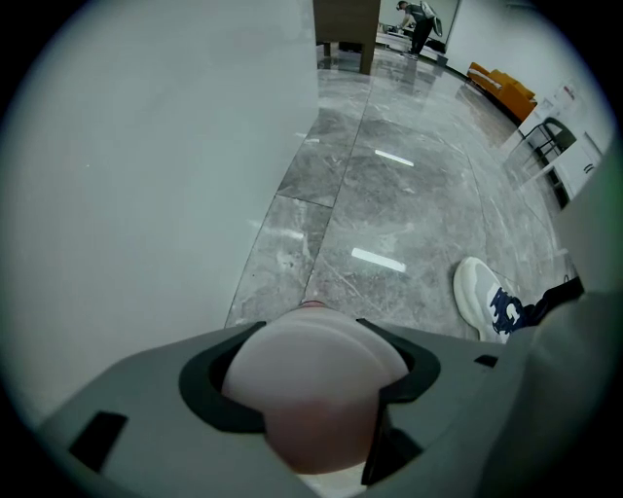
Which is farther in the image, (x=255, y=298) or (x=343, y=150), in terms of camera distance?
(x=343, y=150)

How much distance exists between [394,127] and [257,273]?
1.842 ft

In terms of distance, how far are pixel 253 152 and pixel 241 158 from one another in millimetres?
28

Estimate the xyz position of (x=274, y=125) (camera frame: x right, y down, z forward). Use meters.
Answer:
(-0.062, -0.220, 0.210)

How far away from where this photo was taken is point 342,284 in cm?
23.9

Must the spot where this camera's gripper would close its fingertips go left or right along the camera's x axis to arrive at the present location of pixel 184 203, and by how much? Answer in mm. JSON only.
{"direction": "left", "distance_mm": 134}

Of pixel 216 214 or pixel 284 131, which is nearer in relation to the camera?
pixel 216 214

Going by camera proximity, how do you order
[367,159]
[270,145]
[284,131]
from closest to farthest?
[270,145], [284,131], [367,159]

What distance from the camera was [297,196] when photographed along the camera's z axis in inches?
11.47

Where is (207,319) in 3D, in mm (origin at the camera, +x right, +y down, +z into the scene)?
(-157, 106, 188)

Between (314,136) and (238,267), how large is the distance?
1.254ft

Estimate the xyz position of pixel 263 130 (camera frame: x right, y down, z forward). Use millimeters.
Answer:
(-74, -190, 190)

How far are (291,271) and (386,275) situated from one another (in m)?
0.166

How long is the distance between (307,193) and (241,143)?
0.158 m

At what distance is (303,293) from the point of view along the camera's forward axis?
24.0cm

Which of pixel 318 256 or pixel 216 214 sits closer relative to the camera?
pixel 216 214

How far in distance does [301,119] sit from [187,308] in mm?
436

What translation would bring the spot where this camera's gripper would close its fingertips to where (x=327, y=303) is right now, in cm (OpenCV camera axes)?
(2.0, 3.4, 12.2)

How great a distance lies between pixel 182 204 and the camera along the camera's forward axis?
0.116m

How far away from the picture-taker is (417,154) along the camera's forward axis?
1.008 feet

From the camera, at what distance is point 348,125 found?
350 mm

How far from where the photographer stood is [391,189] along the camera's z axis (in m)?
0.281

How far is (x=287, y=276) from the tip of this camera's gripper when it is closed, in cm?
14.8

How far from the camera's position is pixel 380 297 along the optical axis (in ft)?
0.748

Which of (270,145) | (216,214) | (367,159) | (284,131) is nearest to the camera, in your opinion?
(216,214)

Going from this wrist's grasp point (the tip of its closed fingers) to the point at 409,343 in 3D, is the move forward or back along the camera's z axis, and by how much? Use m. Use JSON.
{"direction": "back", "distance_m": 0.040}

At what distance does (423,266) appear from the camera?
23.4cm
